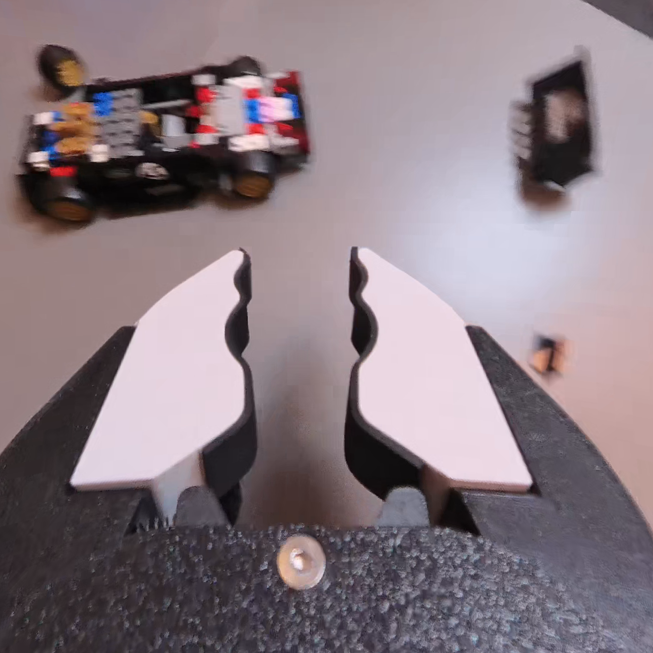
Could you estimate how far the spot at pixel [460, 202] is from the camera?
20.6 centimeters.
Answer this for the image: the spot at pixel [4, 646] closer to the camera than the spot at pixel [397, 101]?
Yes.
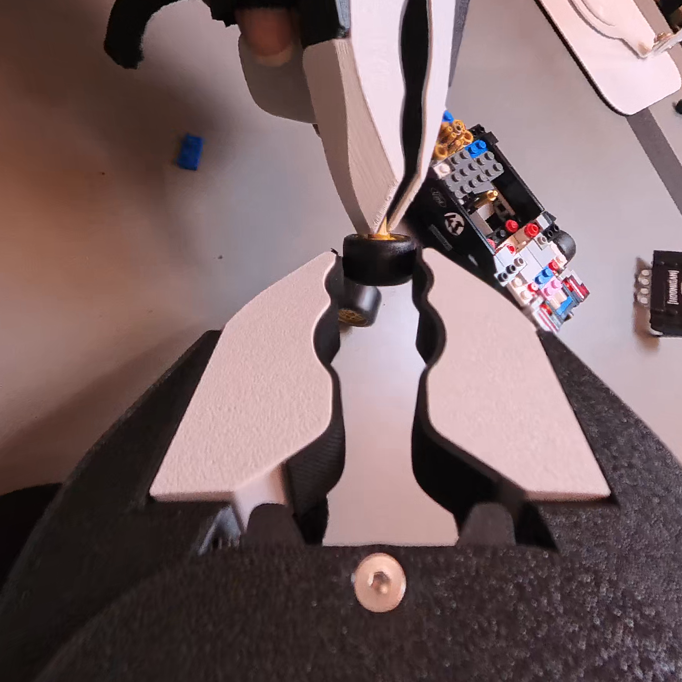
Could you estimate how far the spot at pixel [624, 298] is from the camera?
27.9 centimeters.
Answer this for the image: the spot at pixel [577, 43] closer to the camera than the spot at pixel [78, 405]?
No.
